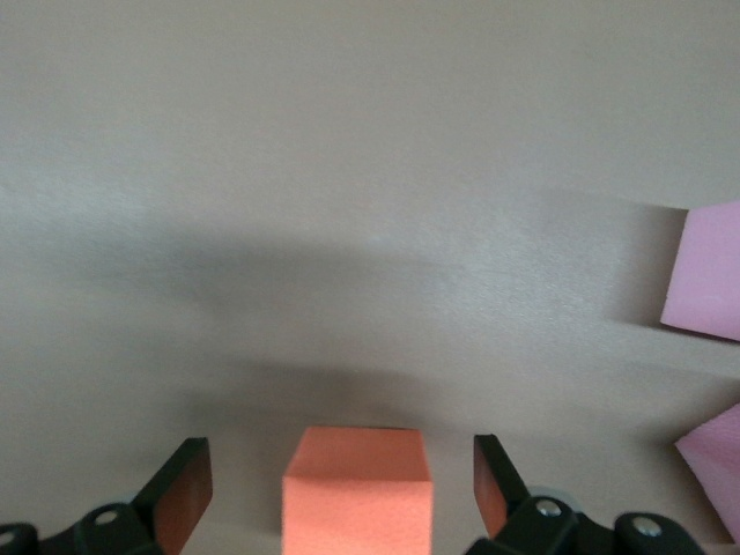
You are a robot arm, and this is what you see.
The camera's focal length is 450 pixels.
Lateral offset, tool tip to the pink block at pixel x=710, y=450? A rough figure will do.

18 centimetres to the right

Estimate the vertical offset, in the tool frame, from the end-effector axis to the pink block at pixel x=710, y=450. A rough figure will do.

3 centimetres down

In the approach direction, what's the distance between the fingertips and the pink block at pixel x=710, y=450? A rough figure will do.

Roughly 5 centimetres

